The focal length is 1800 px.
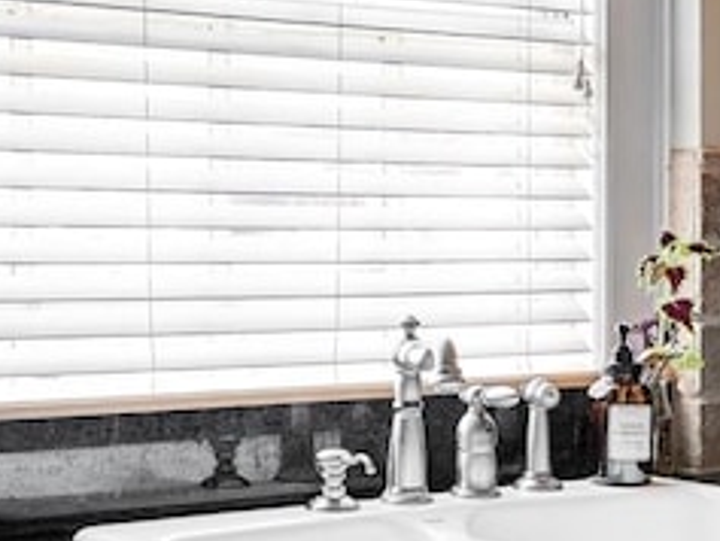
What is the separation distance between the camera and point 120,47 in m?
2.05

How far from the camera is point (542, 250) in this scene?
7.83 feet

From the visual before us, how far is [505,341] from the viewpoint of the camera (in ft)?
7.74

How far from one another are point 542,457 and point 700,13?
0.65 meters

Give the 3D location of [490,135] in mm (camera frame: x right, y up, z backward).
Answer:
(170, 176, -2336)

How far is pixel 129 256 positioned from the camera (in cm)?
205

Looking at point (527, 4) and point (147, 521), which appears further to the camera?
point (527, 4)

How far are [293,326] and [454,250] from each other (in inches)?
10.4

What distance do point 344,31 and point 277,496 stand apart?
570 mm

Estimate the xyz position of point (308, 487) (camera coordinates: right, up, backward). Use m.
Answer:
(-0.06, -0.26, -2.13)

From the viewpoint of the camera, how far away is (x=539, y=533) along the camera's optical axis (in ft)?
6.95

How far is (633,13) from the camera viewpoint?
8.00ft

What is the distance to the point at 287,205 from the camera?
2162 mm

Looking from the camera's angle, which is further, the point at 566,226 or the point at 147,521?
the point at 566,226

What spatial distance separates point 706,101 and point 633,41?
13 centimetres

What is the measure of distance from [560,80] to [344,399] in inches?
21.8

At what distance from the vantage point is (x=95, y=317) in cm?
203

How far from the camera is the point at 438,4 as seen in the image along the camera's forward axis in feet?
7.52

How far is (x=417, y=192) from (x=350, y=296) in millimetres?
161

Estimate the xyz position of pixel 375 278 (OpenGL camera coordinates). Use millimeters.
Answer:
(19, -9, -2239)
